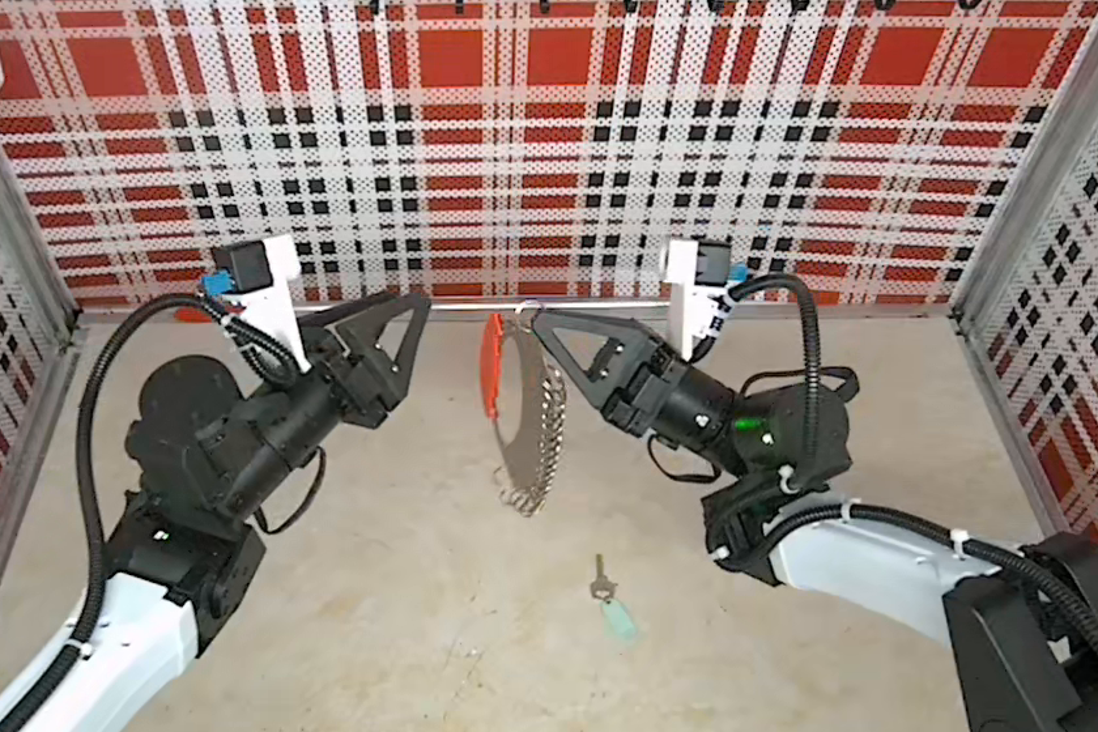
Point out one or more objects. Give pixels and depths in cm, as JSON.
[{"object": "small key with teal tag", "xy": [603, 587], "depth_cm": 99.3}]
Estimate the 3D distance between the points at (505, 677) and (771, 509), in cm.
35.4
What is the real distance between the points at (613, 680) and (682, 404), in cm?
35.5
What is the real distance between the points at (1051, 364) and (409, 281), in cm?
78.8
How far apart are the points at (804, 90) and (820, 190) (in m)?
0.151
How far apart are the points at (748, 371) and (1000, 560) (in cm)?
22.0
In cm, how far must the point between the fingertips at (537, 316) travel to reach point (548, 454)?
10.4
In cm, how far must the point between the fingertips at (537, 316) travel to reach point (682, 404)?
12.3
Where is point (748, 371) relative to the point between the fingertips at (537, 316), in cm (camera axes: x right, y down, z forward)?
15.2, 4.1, -0.8
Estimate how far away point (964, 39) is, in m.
1.001
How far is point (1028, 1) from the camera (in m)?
0.963
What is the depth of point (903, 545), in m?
0.588
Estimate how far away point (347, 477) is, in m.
1.071
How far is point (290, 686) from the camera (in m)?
0.923
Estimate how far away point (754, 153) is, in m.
1.124
